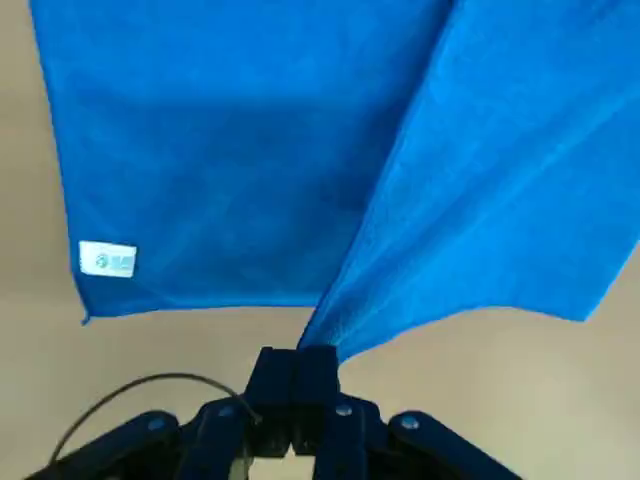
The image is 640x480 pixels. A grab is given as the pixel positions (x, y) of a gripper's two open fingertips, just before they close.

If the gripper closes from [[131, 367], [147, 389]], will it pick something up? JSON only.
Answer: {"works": true}

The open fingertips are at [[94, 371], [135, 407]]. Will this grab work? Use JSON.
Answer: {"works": true}

